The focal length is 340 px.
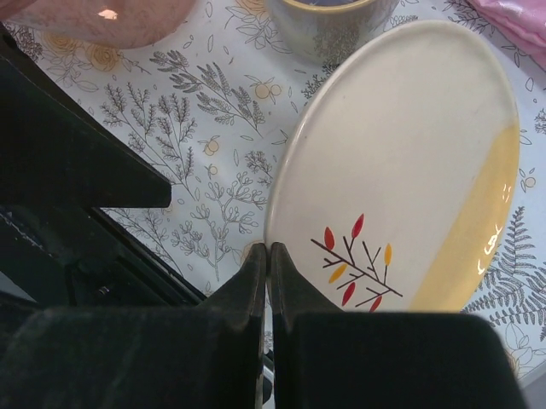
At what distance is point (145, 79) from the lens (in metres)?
0.278

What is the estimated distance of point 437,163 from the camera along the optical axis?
0.171 metres

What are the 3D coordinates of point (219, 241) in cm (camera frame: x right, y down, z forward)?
(-4.8, 3.0, 29.8)

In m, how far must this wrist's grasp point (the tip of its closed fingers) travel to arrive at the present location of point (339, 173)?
0.049

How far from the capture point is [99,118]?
0.291 m

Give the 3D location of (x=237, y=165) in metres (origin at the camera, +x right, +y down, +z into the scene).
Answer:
(-0.030, -0.036, 0.281)

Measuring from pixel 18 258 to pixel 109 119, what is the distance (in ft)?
0.588

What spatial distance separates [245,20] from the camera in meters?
0.256

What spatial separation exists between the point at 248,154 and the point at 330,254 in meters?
0.137

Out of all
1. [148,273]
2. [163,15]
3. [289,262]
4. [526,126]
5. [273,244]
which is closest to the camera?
[289,262]

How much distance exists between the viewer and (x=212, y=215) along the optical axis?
29.3 centimetres

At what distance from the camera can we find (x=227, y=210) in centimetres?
29.0

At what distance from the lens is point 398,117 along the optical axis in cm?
15.9

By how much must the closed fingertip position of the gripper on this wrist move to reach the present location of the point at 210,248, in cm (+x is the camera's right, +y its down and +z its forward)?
(-5.5, 1.7, 15.1)

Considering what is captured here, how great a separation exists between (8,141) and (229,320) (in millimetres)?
134

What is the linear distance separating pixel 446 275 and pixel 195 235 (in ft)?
0.659

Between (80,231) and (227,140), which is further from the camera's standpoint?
(80,231)

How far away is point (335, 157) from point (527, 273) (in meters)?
0.216

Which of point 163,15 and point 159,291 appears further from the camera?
point 159,291

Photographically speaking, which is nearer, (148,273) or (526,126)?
(526,126)

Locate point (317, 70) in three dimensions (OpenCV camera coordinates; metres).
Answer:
(0.034, -0.105, 0.255)

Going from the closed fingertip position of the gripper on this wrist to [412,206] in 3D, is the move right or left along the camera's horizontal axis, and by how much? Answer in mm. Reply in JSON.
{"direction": "right", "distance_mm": 75}

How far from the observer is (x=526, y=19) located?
0.207 meters

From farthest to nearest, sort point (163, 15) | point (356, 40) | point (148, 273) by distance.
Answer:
point (148, 273), point (163, 15), point (356, 40)

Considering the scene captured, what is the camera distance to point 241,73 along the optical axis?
264mm

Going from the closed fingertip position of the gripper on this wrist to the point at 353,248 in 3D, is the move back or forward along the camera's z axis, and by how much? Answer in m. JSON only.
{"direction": "forward", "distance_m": 0.025}

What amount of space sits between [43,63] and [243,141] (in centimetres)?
18.9
